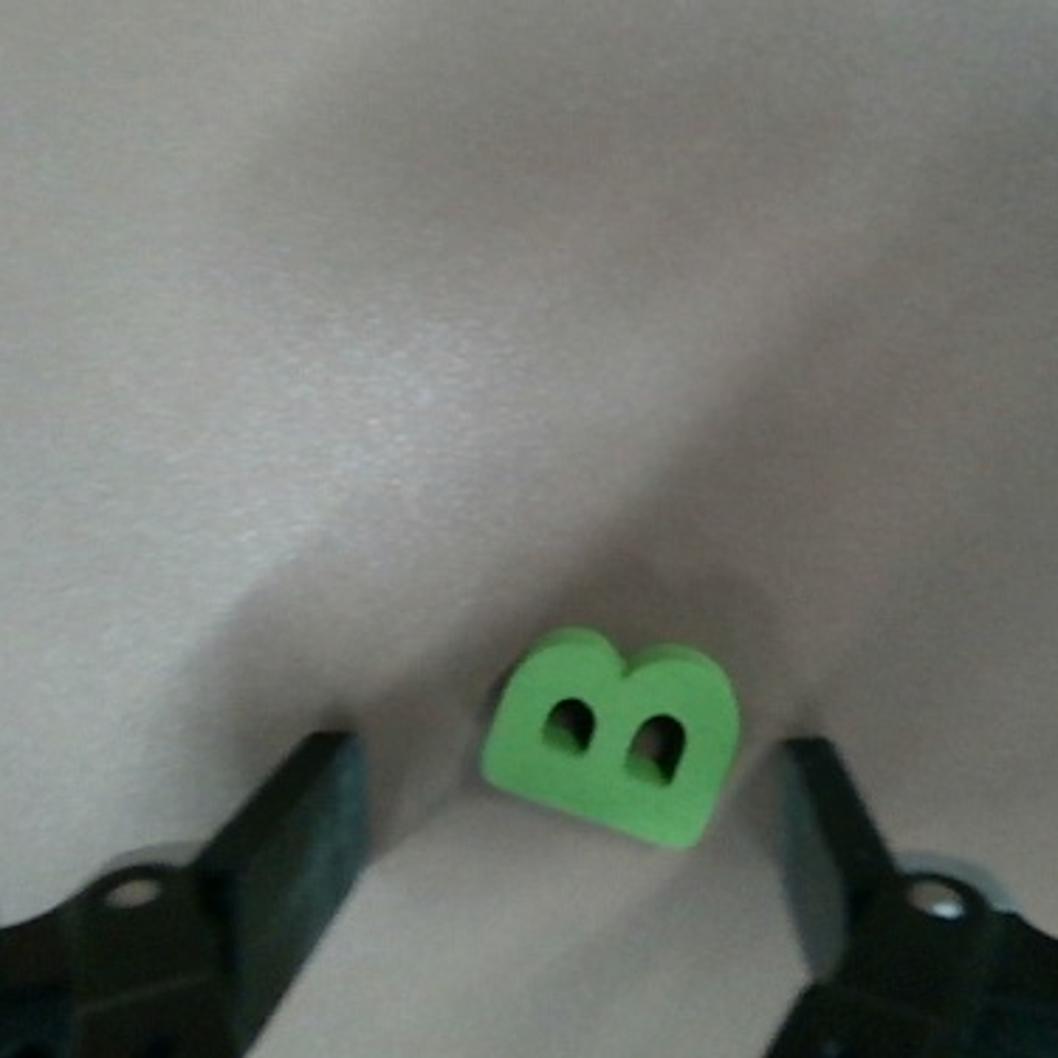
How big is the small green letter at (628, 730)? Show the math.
True size ≈ 3.0 cm
Edge pixels: (507, 688), (728, 765)
Size in the image = √((728 - 507)² + (765 - 688)²) = 234 px
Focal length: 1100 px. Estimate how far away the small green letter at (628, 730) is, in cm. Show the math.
Depth = focal length × true size / size in the image = 1100 × 3.0 / 234 = 14.1 cm
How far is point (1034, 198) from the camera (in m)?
0.139
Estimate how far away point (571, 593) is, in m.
0.145
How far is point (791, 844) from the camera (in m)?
0.146
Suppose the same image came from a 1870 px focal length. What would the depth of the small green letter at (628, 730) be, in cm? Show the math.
Depth = focal length × true size / size in the image = 1870 × 3.0 / 234 = 24.0 cm
